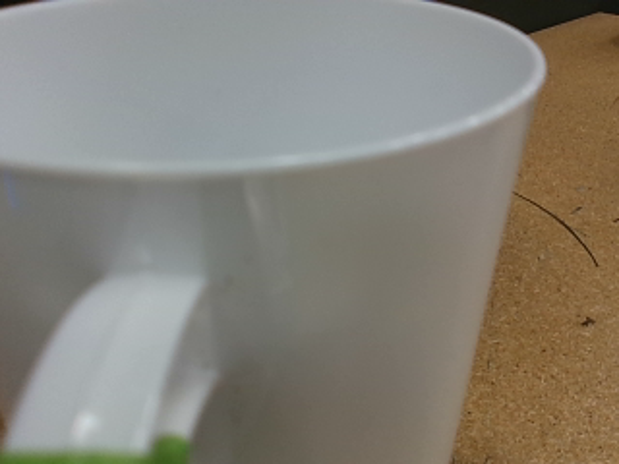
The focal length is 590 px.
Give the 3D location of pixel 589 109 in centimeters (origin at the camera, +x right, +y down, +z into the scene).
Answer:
(24.8, -11.2, 54.8)

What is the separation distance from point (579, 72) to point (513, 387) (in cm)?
47.1

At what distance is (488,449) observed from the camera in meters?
0.250

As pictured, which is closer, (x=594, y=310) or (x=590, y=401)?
(x=590, y=401)

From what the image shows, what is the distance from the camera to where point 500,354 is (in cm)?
29.6

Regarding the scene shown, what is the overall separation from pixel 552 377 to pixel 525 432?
0.119ft

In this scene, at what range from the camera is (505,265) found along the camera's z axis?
357 millimetres

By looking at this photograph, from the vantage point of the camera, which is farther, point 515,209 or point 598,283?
point 515,209

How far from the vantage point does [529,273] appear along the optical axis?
1.145 feet

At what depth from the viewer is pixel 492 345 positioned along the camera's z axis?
302 mm

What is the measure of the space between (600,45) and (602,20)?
0.126 meters

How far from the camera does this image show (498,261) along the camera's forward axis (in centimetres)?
36.0

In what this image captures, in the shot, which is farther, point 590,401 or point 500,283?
point 500,283

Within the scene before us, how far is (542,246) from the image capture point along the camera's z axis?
0.371 meters

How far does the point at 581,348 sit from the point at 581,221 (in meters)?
0.123

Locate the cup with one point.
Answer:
[291, 213]

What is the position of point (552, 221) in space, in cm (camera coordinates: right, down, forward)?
(15.4, -0.7, 39.4)

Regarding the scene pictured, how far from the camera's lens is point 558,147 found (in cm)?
48.6
